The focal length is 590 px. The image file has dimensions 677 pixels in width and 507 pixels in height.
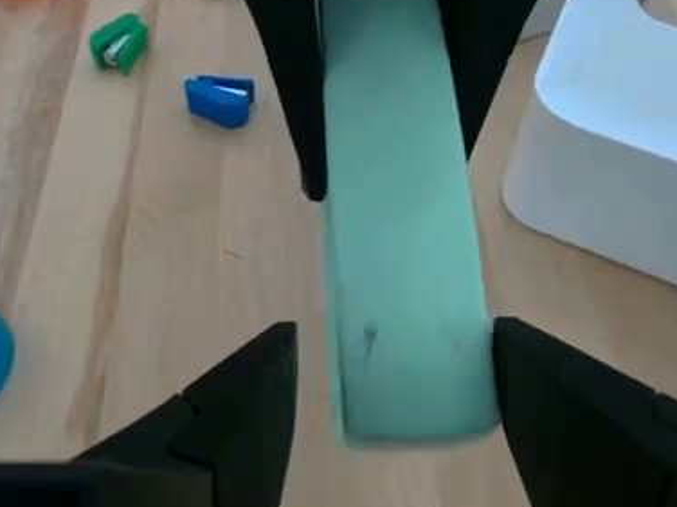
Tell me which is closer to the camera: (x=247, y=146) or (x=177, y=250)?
(x=177, y=250)

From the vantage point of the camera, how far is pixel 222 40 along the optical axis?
1.261ft

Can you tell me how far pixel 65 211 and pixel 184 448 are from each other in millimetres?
276

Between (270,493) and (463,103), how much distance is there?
0.304 feet

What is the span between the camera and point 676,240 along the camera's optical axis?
0.271 meters

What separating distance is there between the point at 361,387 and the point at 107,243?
0.750 ft

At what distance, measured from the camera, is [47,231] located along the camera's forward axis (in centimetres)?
29.7

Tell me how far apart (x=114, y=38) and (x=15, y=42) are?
2.85 inches

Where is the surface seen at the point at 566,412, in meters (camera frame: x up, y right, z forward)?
(-0.021, 0.030, 0.078)

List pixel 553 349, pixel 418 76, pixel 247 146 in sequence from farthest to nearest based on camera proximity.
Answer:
pixel 247 146, pixel 418 76, pixel 553 349

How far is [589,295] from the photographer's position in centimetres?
29.6

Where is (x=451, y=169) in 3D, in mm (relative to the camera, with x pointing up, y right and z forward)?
(17, 22, 116)

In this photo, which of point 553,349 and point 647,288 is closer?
point 553,349

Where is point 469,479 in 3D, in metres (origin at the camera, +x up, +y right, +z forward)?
(-0.094, 0.055, 0.245)

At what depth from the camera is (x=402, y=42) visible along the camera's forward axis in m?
0.127

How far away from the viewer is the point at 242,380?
0.079 meters

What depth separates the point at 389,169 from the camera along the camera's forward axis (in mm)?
116

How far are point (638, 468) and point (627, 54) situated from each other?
13.23 inches

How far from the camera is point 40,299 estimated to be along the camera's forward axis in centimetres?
27.6

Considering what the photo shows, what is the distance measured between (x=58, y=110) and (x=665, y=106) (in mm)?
361

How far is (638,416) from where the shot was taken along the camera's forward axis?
6.8 cm

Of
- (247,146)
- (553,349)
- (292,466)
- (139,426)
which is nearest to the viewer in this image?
(139,426)

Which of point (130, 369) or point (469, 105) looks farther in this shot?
point (130, 369)
